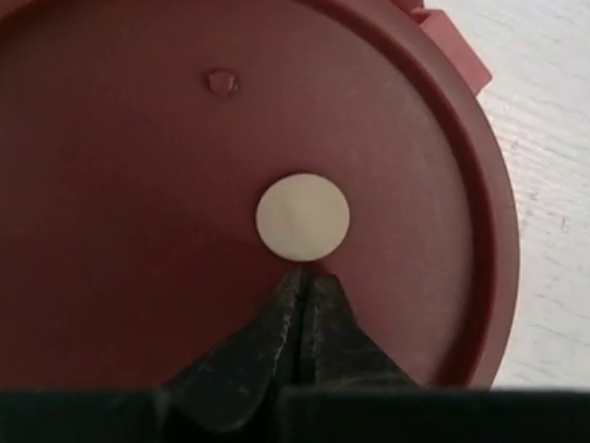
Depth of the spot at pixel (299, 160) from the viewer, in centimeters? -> 14.0 cm.
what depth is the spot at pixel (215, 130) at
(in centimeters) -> 13.7 cm.
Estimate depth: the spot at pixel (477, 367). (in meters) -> 0.149 m.
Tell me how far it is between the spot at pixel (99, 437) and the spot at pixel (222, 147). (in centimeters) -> 10.8 cm.
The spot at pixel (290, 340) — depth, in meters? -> 0.102 m.
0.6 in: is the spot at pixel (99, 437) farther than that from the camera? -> Yes.
